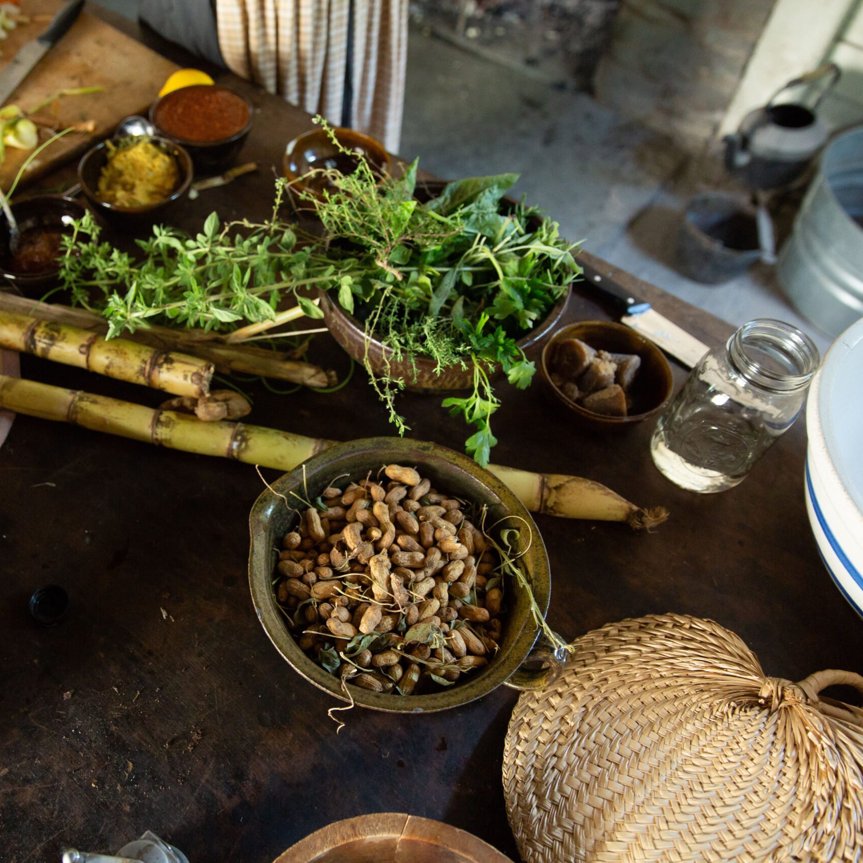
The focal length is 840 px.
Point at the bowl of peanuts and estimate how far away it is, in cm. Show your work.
Position in the image: (402, 577)
Opposite edges: (252, 510), (557, 655)
Apparent size = √((557 − 252)² + (655 − 510)²) = 338 px
True size ≈ 21.7 cm
Depth = focal length × true size ÷ apparent size = 840 × 21.7 ÷ 338 = 53.9 cm
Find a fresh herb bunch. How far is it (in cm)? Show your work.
Position in the image: (364, 267)
Opposite edges: (61, 263), (566, 286)
Apparent size = √((566 − 61)² + (286 − 263)²) = 506 px
True size ≈ 36.9 cm
Depth = focal length × true size ÷ apparent size = 840 × 36.9 ÷ 506 = 61.3 cm
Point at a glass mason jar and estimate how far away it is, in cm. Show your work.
Position in the image: (734, 406)
Opposite edges: (671, 480), (800, 331)
Apparent size = √((800 − 671)² + (480 − 331)²) = 197 px
True size ≈ 14.5 cm
Depth = focal length × true size ÷ apparent size = 840 × 14.5 ÷ 197 = 61.8 cm
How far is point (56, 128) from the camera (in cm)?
88.9
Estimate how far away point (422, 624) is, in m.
0.516
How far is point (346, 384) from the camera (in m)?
0.716
